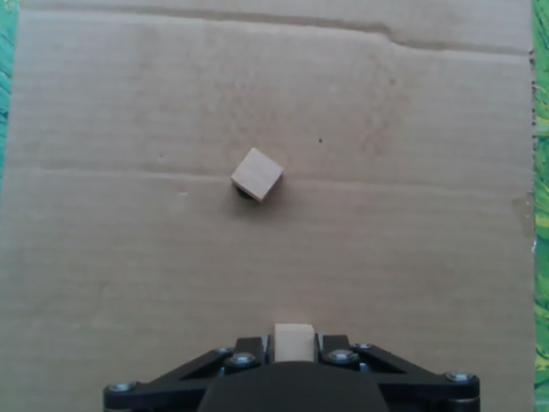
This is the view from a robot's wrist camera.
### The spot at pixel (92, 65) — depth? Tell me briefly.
That's 28.3 centimetres.

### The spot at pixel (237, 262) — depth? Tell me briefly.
That's 27.4 centimetres.

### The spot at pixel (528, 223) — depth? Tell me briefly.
That's 27.9 centimetres.

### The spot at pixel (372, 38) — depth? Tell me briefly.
That's 28.5 centimetres.

